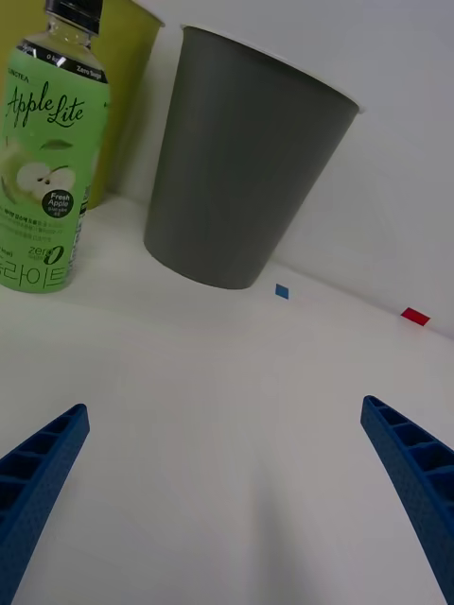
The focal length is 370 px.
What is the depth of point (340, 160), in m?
0.52
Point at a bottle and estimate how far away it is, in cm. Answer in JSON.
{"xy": [52, 151], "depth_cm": 23.9}
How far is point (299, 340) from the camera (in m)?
0.40
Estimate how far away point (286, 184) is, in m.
0.38
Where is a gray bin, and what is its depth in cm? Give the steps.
Pixel: (242, 161)
Edges: (167, 267), (277, 58)
Apparent size = sqrt((277 - 167)^2 + (267 - 58)^2) = 236 px
Actual size ≈ 22.9 cm
Distance from the camera = focal length * actual size / apparent size = 370 * 22.9 / 236 = 35.9 cm
